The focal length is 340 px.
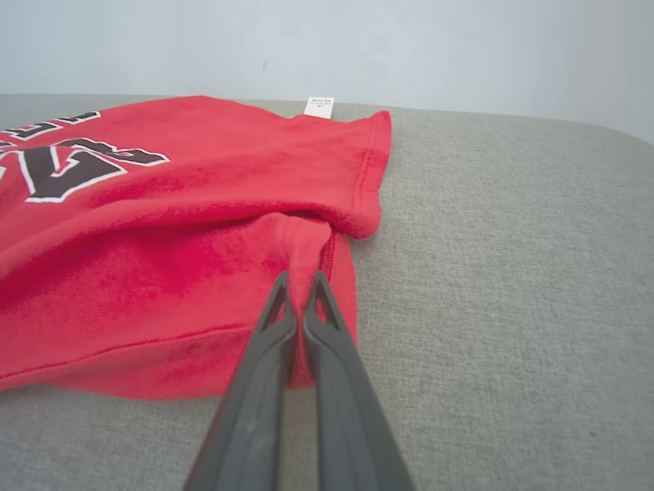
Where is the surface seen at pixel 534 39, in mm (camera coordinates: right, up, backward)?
(276, 273, -463)

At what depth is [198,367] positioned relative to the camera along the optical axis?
135 mm

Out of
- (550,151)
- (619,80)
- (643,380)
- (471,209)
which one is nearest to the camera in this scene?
(643,380)

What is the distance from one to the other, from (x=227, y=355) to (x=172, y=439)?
0.123 ft

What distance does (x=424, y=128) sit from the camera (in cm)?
32.6

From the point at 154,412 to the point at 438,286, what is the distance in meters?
0.14

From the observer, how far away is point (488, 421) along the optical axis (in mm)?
129

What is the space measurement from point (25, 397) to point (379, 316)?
163 mm

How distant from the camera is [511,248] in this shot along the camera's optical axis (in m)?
0.20

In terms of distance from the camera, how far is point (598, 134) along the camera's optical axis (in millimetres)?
346

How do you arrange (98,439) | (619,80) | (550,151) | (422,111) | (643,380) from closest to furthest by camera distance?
1. (98,439)
2. (643,380)
3. (550,151)
4. (422,111)
5. (619,80)

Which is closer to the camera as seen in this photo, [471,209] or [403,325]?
[403,325]

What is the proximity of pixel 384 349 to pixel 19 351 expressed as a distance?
0.16 m

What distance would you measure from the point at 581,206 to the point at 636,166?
4.72 inches

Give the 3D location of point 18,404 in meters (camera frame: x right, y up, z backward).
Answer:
(-0.133, -0.068, -0.129)

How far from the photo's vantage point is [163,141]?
0.779 ft

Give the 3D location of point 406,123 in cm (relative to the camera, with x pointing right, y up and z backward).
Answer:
(7.7, 11.8, -33.5)

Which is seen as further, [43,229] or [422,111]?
[422,111]

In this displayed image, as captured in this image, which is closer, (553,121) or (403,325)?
(403,325)

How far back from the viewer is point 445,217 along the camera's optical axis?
0.705ft

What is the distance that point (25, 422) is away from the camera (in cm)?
12.3

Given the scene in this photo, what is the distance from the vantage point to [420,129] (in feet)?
1.06

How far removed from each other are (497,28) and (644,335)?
0.46 meters
